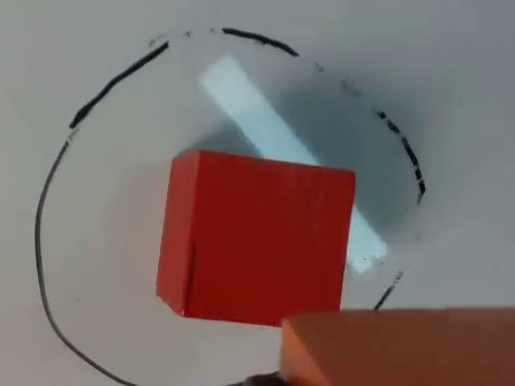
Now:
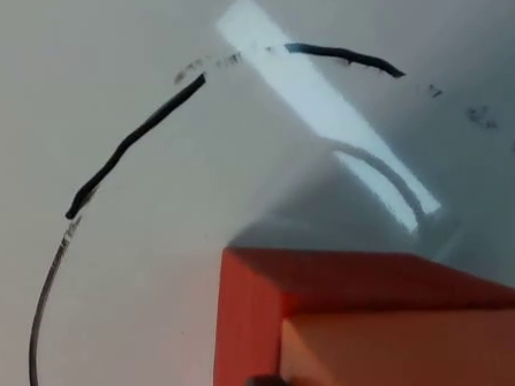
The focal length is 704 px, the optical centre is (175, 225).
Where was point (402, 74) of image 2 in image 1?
[297, 54]
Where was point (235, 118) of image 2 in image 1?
[186, 72]
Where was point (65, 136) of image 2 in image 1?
[73, 74]
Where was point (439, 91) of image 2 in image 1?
[322, 68]
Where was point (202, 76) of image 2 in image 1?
[166, 43]
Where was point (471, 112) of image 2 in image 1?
[343, 84]
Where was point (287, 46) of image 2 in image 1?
[224, 29]
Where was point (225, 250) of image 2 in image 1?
[173, 159]
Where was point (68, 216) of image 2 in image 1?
[71, 126]
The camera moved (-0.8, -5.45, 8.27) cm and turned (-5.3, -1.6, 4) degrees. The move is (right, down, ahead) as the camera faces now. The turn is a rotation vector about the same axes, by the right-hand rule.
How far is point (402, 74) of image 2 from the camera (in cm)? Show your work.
Same point in image 1: (297, 54)
Lens distortion: small
With the camera's turn undone = (297, 54) rotated by (5.3, 1.6, -4) degrees = (306, -27)
Shift in y = -27 - 74 = -101 px
Pixels from centre = -27 - 225 = -252 px
Depth = (focal length × move down - pixels from centre × move ahead) / shift = (704 × (-5.45) - (-252) × 8.27) / (-101) = (-3836.8 - (-2084.04)) / (-101) = -1752.76 / (-101) = 17.4 cm
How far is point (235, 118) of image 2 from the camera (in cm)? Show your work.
Same point in image 1: (186, 72)
Lens distortion: small
With the camera's turn undone = (186, 72) rotated by (5.3, 1.6, -4) degrees = (193, 1)
Shift in y = 1 - 118 = -117 px
Pixels from centre = 1 - 225 = -224 px
Depth = (focal length × move down - pixels from centre × move ahead) / shift = (704 × (-5.45) - (-224) × 8.27) / (-117) = (-3836.8 - (-1852.48)) / (-117) = -1984.32 / (-117) = 17.0 cm
